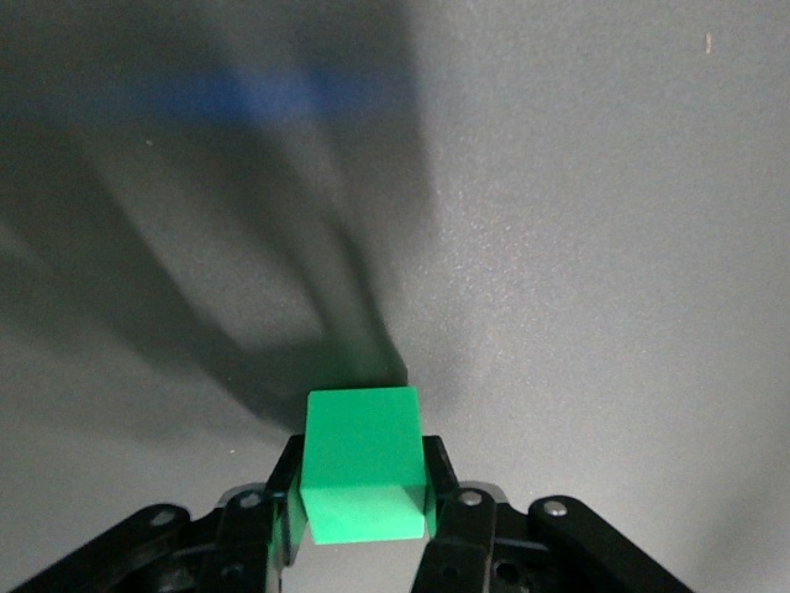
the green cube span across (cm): 3.4
